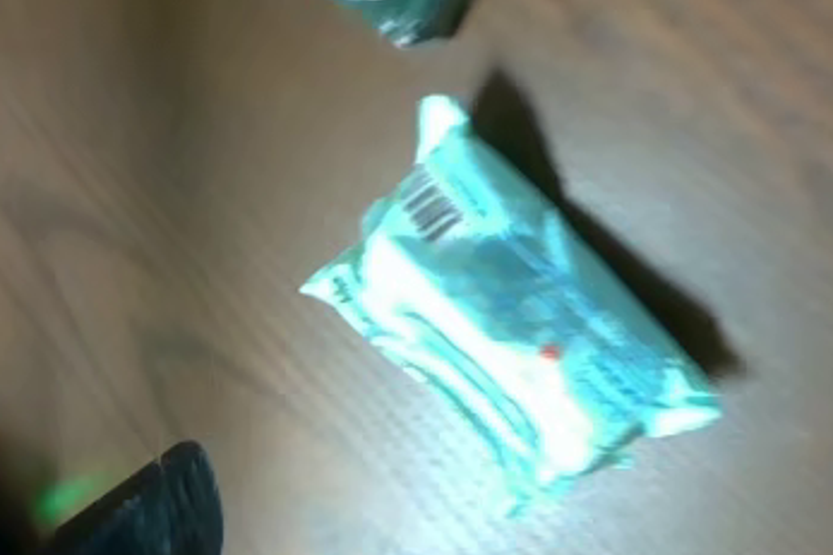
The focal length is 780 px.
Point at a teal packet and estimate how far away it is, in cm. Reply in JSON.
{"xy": [471, 284], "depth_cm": 22.6}
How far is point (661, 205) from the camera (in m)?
0.235
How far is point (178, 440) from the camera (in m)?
0.342
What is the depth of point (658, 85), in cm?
23.0
